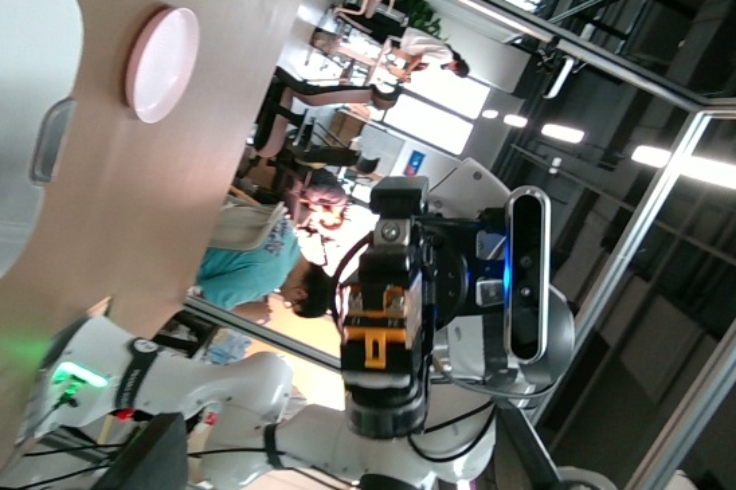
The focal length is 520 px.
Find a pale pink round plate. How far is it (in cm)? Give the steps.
Pixel: (163, 58)
Edges: (139, 118), (183, 8)
Apparent size = √((183 − 139)² + (118 − 8)²) = 118 px
Actual size ≈ 17.2 cm
Distance = focal length × actual size / apparent size = 520 × 17.2 / 118 = 75.8 cm
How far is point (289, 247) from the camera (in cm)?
198.2
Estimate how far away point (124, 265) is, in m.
0.967
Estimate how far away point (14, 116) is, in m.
0.312
